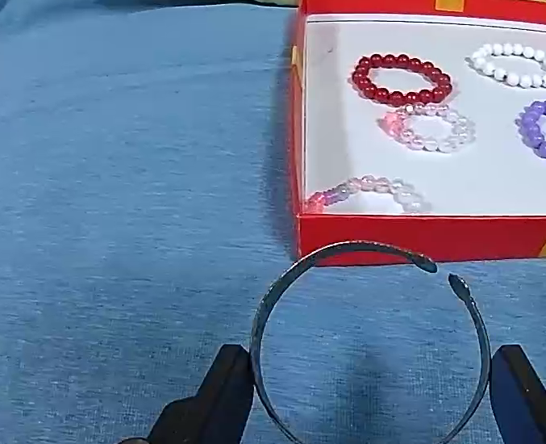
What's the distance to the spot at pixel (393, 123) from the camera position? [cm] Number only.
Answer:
27.1
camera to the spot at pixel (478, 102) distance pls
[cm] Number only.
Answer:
29.2
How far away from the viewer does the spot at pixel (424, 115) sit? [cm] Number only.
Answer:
28.2
